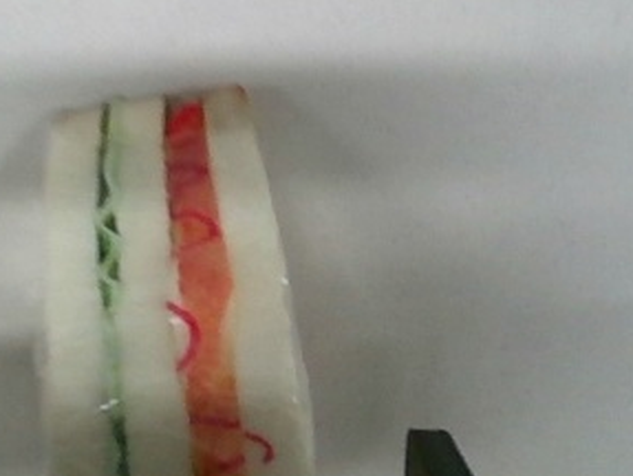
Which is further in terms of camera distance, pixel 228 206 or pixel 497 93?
pixel 497 93

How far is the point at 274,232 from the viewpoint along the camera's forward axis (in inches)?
6.90

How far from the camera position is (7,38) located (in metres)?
0.190

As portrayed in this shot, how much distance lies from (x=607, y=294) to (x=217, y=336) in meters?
0.130

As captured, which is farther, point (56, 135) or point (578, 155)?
point (578, 155)

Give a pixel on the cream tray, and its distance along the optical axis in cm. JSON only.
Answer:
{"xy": [616, 69], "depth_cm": 22.5}

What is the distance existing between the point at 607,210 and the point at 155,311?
5.27 inches

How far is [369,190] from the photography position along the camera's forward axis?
8.69 inches

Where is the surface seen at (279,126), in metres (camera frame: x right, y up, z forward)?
(-0.009, 0.028, 0.211)

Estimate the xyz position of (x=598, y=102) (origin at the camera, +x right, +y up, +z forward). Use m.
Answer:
(0.072, 0.035, 0.227)

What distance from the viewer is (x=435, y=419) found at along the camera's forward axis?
0.804 ft

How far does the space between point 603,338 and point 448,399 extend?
1.82 inches

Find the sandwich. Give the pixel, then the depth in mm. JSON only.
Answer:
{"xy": [177, 355], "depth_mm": 155}

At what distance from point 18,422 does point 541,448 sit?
145 mm

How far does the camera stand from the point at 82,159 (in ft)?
0.618

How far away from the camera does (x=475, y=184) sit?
226 mm

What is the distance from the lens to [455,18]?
212mm

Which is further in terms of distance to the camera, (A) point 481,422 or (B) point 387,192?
(A) point 481,422

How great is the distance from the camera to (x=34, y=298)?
0.210 m
